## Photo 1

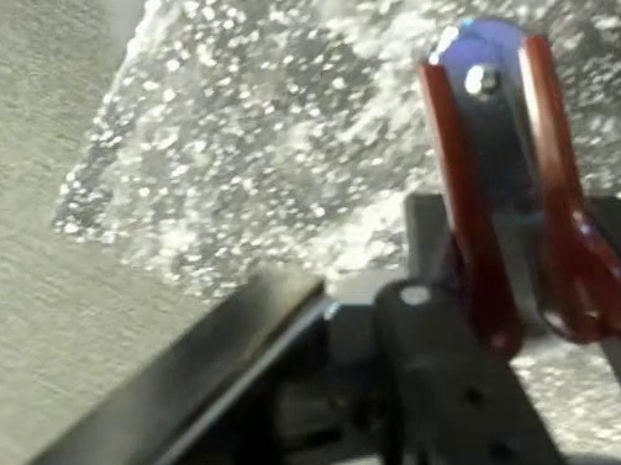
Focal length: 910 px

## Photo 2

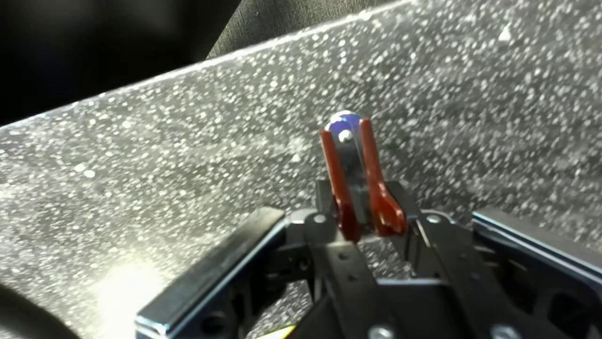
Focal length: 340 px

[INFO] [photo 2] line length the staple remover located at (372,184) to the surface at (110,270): 217 millimeters
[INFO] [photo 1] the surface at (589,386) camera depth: 152 millimeters
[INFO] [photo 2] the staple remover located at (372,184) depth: 159 millimeters
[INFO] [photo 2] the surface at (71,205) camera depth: 242 millimeters
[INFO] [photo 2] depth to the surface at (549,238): 111 millimeters
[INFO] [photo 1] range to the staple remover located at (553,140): 160 millimeters
